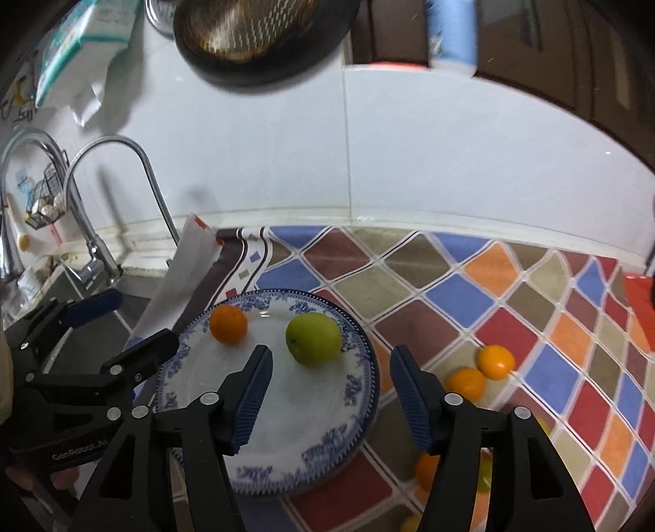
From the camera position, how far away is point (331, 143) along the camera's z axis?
0.883ft

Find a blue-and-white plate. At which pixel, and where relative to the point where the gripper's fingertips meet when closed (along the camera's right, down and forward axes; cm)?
(352,413), offset (1.6, 6.8, 5.0)

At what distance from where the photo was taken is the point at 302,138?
26.9 cm

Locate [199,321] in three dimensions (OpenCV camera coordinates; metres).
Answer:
(-0.151, 0.045, 0.261)

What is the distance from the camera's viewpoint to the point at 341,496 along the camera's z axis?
0.448ft

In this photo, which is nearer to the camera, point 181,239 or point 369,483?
point 369,483

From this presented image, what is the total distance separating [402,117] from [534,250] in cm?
25.4

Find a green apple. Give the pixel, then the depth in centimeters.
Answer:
(313,338), 19.9 centimeters

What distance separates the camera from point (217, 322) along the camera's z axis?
23.0cm

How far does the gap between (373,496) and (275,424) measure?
99 mm

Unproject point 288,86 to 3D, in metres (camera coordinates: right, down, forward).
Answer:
(-0.049, -0.225, 0.224)

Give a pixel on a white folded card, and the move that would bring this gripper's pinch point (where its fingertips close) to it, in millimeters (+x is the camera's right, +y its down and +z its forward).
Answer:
[184,270], offset (-196, -51, 166)

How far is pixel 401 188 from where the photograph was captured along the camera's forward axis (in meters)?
0.295

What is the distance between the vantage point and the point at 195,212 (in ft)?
1.204

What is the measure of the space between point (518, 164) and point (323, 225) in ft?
0.913

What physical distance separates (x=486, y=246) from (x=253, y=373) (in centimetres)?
31.4

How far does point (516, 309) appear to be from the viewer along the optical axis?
0.249m

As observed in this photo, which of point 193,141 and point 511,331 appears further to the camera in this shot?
point 193,141

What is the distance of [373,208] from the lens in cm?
32.1

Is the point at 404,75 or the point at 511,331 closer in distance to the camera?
the point at 404,75
